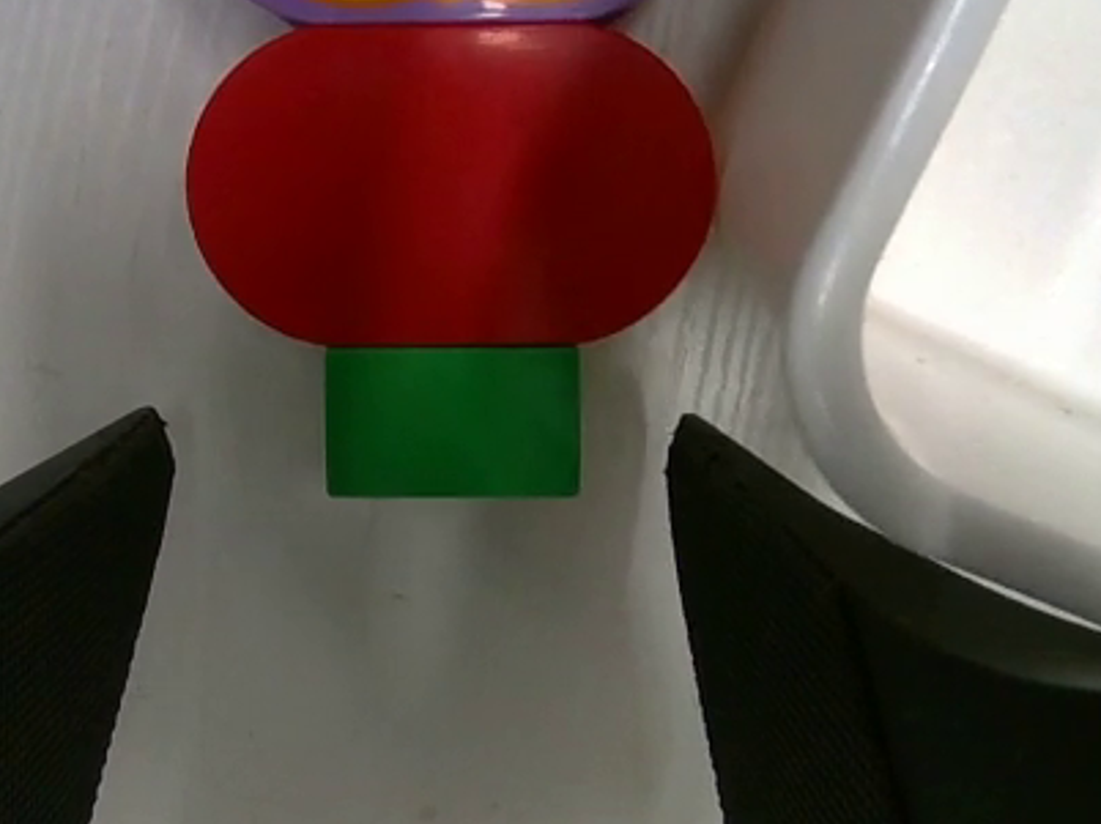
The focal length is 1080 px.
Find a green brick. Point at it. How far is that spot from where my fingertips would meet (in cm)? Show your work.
Where the fingertips would meet: at (412, 439), depth: about 14.9 cm
Green brick: at (472, 425), depth: about 13.4 cm
Forward = object depth - fingertip depth = 13.4 - 14.9 = -1.5 cm
Right of the fingertips: about 0.8 cm
Down from the fingertips: about -0.3 cm
Straight-line distance = sqrt(forward^2 + right^2 + down^2) = sqrt((-1.5)^2 + 0.8^2 + (-0.3)^2) = 1.7 cm
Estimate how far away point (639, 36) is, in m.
0.155
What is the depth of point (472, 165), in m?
0.129
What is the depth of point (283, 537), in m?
0.168
